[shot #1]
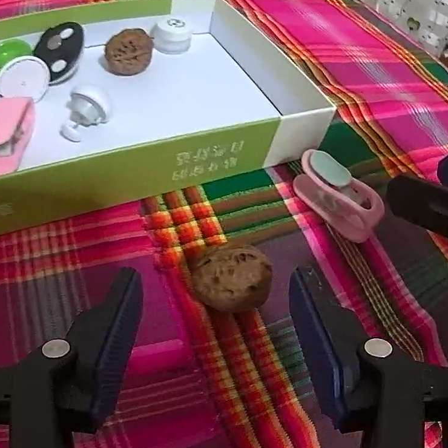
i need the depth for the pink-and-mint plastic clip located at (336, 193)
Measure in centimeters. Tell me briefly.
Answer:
The pink-and-mint plastic clip located at (336, 193) has a depth from the camera of 17cm.
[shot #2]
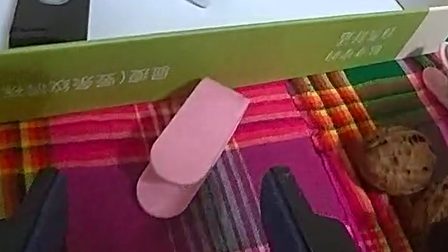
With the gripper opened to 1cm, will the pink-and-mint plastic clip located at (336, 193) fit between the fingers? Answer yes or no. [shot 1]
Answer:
No
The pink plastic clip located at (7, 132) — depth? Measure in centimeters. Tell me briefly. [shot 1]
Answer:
The pink plastic clip located at (7, 132) appears at a camera distance of 15cm.
